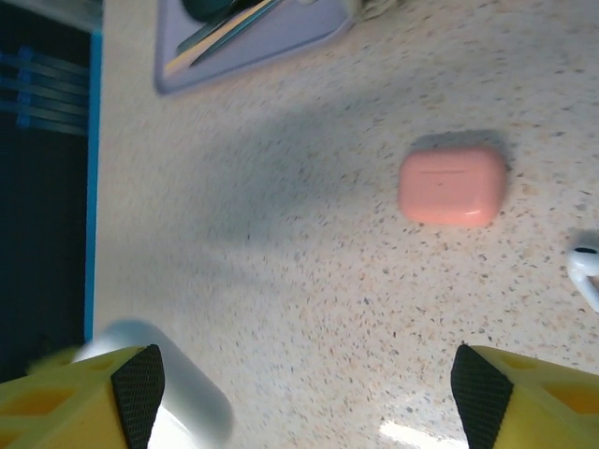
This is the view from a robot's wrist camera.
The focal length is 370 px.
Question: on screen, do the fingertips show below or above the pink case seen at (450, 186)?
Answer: The fingertips appear below the pink case seen at (450, 186) in the image.

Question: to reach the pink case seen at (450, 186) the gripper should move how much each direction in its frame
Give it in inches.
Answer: Go 3.2 inches right, 0.1 inches up and 4.9 inches forward.

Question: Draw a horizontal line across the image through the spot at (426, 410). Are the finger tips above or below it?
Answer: In the image, the finger tips are above the spot at (426, 410).

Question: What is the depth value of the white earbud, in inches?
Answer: Close to 6.6 inches.

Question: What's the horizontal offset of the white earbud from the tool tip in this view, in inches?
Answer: Should be 5.1 inches right.

